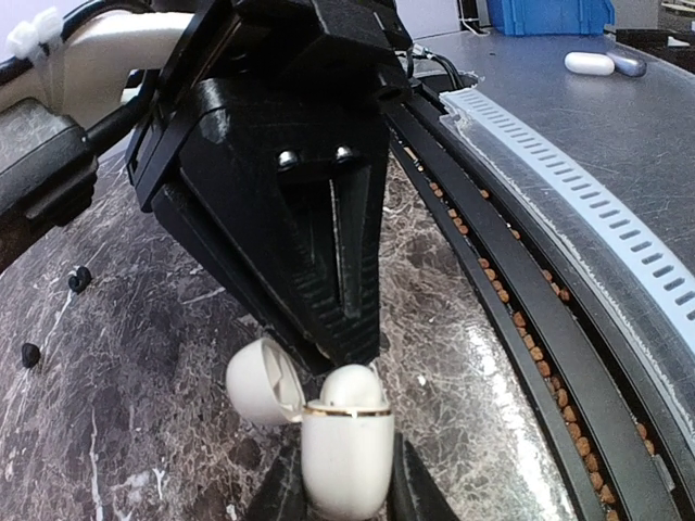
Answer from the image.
Quick sanity check: the surface at 408,340 more than 0.07 m out from the camera? Return a boolean. true
distance the surface at 318,307 and the surface at 112,437
Tell me briefly. Approximately 0.172 m.
distance from camera to the surface at 580,371? Tell me briefly. Roughly 0.139 m.
Order the surface at 318,307 and the surface at 112,437 by distance to the camera: which is closest? Tell me briefly. The surface at 318,307, it seems.
